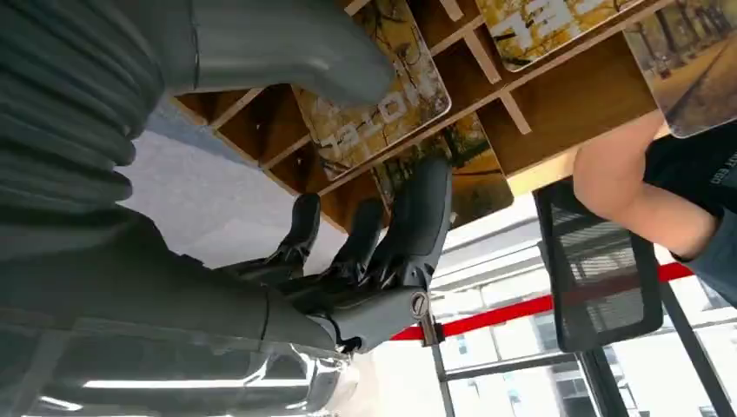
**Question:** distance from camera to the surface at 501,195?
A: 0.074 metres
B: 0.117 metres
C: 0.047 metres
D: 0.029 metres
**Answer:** B

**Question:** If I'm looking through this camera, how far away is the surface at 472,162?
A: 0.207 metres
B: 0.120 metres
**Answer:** B

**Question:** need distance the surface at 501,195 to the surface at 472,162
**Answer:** 0.014 metres.

